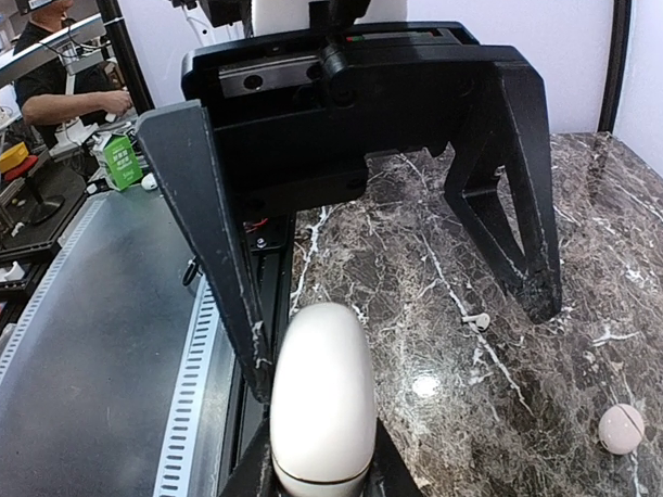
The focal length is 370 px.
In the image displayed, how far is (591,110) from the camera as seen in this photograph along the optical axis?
0.687 meters

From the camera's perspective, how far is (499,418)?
30.2cm

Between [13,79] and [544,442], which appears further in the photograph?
[13,79]

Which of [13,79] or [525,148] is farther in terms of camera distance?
[13,79]

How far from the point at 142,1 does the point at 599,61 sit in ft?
3.115

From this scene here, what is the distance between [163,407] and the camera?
355 mm

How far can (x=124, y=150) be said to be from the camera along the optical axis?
719 mm

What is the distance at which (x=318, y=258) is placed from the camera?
49.9 centimetres

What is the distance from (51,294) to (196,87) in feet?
2.060

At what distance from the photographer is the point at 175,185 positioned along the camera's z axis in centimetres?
8.3

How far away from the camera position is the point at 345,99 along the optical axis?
4.17 inches

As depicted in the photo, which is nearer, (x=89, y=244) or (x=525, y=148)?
(x=525, y=148)

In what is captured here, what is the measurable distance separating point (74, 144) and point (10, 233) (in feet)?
7.737

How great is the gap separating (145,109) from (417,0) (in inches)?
22.10

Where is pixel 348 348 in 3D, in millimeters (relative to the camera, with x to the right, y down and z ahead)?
(4, 23, 82)

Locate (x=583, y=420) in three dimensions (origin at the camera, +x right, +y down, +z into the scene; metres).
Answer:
(0.244, 0.165, 0.277)

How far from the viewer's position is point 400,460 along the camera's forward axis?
7.1 cm
